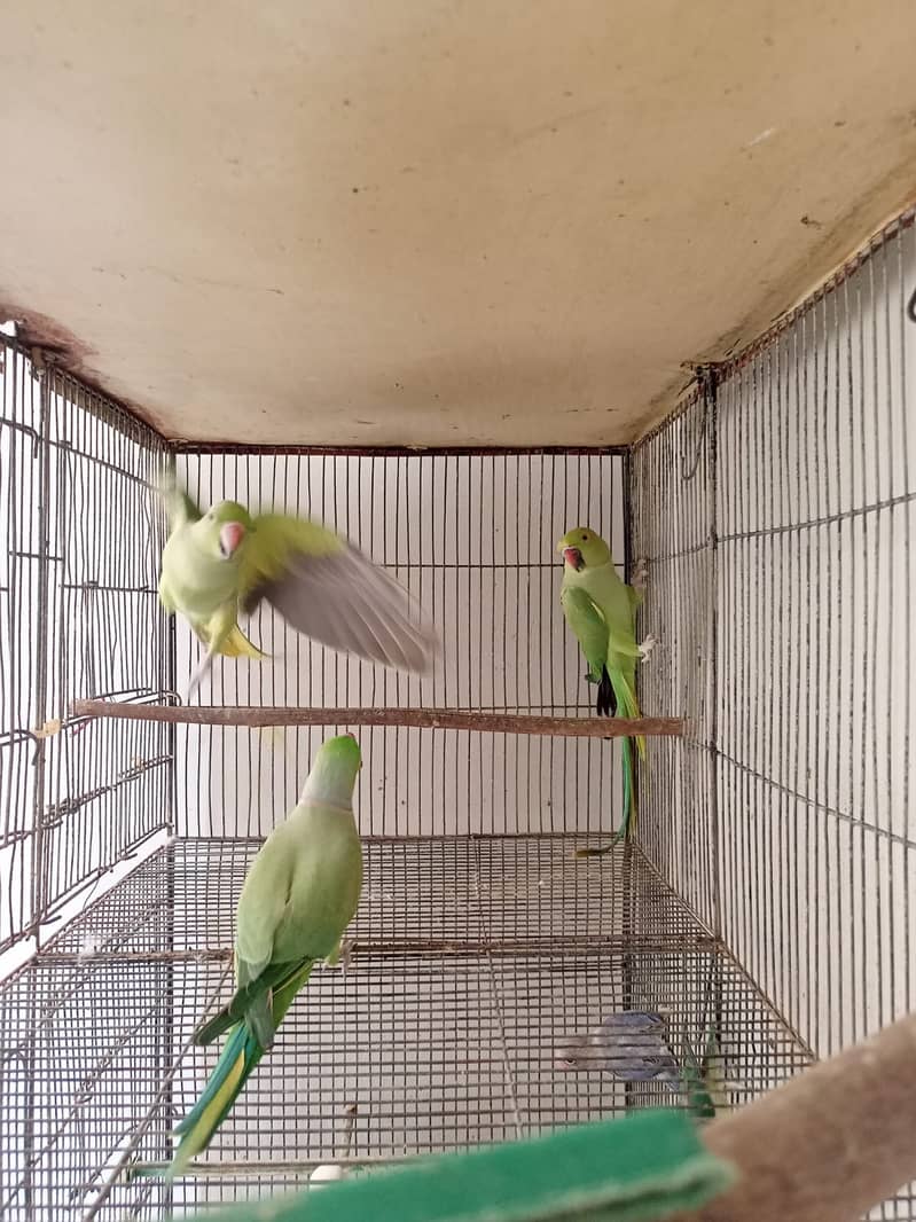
Point 203,590 lies at a distance from the green parrot at 282,932 of about 32.3 centimeters.
Between point 814,62 and the green parrot at 282,932, the one lying at greater depth is the green parrot at 282,932.
Looking at point 203,590 and point 616,119, what sits nearer the lens is point 616,119.
Point 766,69 lies at roughly 48.9 centimeters from the camera.
